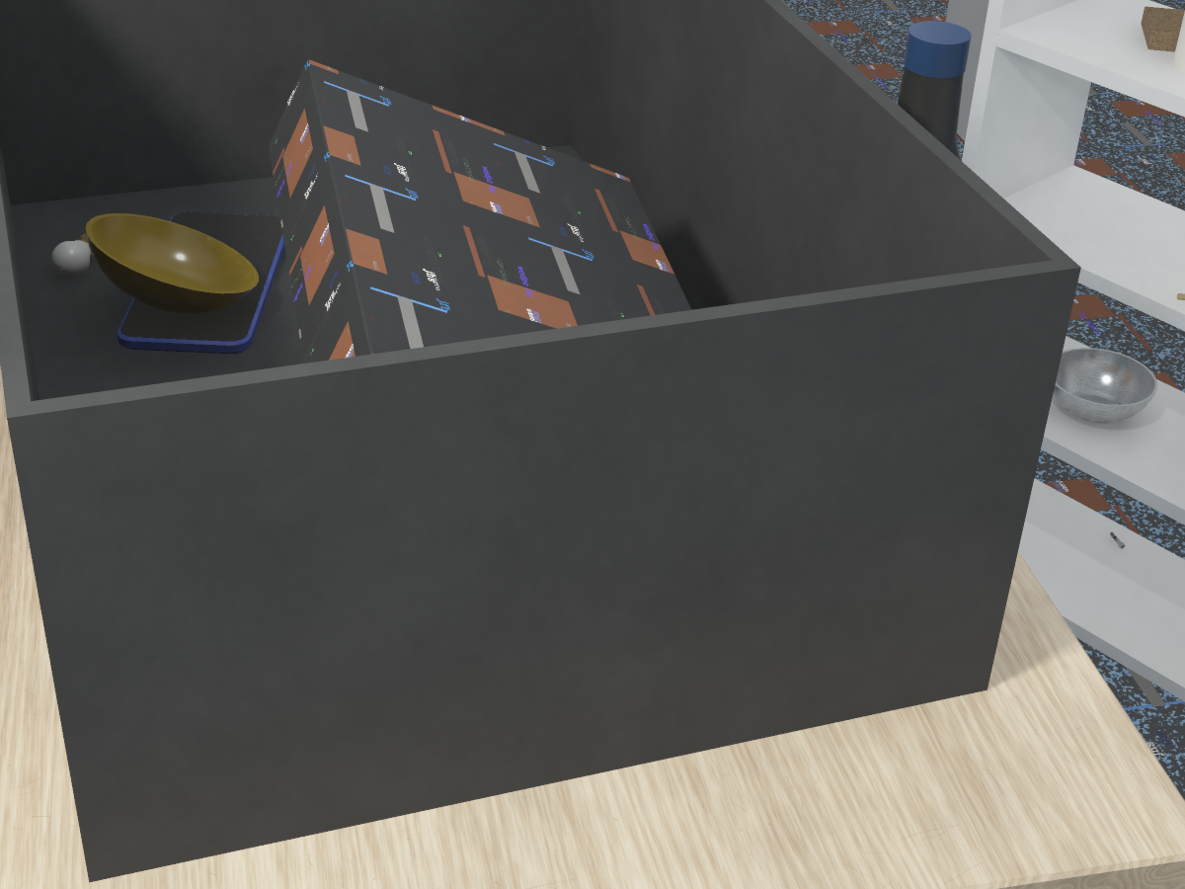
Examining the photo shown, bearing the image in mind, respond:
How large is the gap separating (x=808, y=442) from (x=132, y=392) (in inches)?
10.19

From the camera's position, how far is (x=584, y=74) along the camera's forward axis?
1214 millimetres

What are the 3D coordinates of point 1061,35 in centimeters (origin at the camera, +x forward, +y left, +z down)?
(187.8, -49.5, -43.2)

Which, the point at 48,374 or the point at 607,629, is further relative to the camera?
the point at 48,374

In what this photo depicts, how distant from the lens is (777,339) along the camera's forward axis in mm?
660

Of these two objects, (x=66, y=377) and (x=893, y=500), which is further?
(x=66, y=377)

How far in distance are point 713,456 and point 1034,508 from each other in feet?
5.587

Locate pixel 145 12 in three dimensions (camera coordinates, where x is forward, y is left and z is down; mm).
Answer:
(1117, 281, -271)

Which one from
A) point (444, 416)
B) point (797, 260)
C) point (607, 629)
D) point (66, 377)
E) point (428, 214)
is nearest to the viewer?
point (444, 416)

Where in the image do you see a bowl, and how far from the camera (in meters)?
(169,263), 1.066 meters

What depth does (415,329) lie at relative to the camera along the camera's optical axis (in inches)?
29.09

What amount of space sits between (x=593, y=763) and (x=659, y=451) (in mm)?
159

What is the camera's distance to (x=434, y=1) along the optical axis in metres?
1.175

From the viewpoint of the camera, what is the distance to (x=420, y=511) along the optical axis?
2.136ft

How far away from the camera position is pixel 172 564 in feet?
2.062

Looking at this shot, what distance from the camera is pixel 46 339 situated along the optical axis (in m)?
1.025

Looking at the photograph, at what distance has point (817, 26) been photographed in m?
3.709

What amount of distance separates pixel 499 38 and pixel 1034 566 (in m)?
1.242
